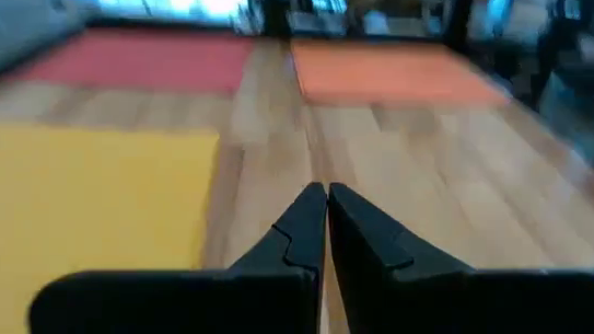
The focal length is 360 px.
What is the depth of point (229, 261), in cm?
26.0
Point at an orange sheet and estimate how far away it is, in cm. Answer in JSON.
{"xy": [351, 72], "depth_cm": 58.5}
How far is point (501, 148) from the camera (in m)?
0.42
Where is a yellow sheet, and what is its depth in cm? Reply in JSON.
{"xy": [71, 200], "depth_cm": 29.5}
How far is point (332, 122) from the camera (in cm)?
44.6
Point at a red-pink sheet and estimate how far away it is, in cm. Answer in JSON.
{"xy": [115, 58], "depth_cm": 57.9}
